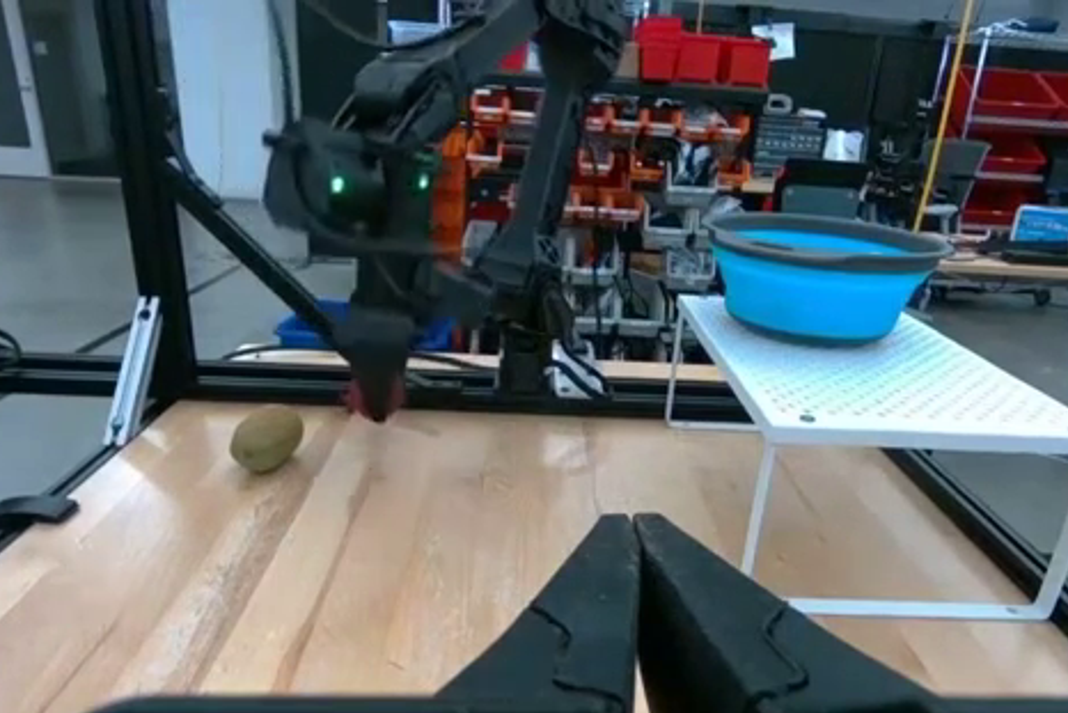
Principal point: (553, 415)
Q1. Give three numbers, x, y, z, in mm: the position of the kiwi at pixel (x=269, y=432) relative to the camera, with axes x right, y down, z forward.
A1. (-242, 12, 625)

